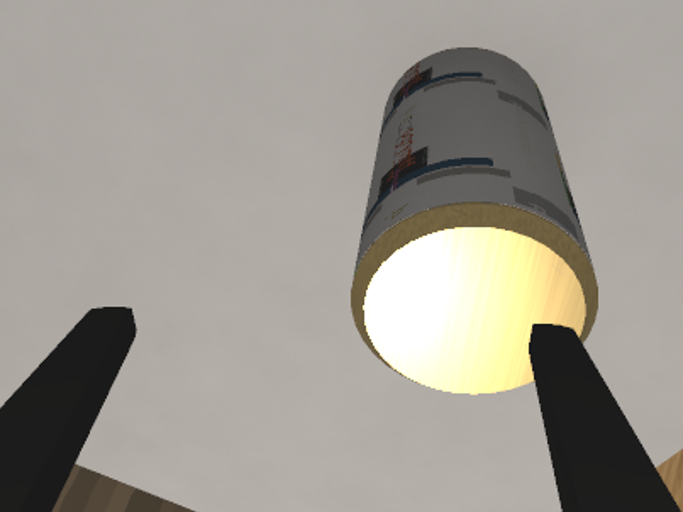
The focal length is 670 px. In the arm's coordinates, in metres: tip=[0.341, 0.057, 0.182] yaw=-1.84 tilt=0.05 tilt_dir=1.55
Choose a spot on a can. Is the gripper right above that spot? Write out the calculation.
Can: at (468, 228)
Where the gripper would land: (392, 32)
Error right in the picture ≈ 0.027 m
Error up in the picture ≈ -0.007 m
Picture right, in the arm's axes = (cos(yaw), sin(yaw)) = (cos(-1.84), sin(-1.84)) = (-0.266, -0.964)
Picture up, in the arm's axes = (-sin(yaw), cos(yaw)) = (0.964, -0.266)
Move = error right × picture right + error up × picture up = 0.027 × (-0.266, -0.964) + (-0.007) × (0.964, -0.266) = (-0.014, -0.024) m
New position = tip + move = (0.341, 0.057) + (-0.014, -0.024) = (0.327, 0.033) m
Distance to move = √((-0.014)² + (-0.024)²) = 0.028 m
Lined up (within 0.02 m)? 0.028 ≥ 0.02, so no
